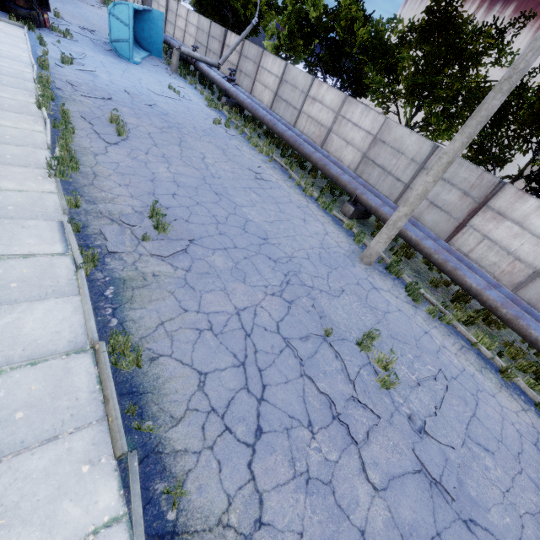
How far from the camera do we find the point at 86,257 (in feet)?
15.1

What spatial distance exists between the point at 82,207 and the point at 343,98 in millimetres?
14129

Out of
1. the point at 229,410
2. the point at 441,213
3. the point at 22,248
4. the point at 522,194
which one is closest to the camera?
the point at 229,410

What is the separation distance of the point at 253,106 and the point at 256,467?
672 inches

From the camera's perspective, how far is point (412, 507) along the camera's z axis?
3885mm

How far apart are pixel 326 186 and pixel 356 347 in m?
9.07

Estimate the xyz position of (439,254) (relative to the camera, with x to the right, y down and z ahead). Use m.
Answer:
(5.67, -0.52, 9.05)

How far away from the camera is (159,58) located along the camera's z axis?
21609 mm

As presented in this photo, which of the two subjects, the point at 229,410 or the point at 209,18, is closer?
the point at 229,410

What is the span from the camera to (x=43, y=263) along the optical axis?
14.6 ft

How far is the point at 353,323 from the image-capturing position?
6398 mm

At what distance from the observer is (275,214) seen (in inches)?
359

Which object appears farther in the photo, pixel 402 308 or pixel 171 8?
pixel 171 8

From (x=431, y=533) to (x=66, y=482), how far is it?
4.66 metres

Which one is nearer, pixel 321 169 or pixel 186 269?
pixel 186 269

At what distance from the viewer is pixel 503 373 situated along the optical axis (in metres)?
7.23

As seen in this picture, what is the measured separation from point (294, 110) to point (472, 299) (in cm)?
1465

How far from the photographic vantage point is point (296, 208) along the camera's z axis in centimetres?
1019

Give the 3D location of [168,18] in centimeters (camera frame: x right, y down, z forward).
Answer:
(-1120, -2764, 2973)

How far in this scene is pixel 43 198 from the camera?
552 cm

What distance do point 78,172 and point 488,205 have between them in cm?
1348

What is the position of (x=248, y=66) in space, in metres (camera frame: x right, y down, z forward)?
(-1.61, -15.21, 20.16)

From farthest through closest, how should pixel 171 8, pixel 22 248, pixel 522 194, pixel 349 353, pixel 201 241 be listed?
1. pixel 171 8
2. pixel 522 194
3. pixel 201 241
4. pixel 349 353
5. pixel 22 248
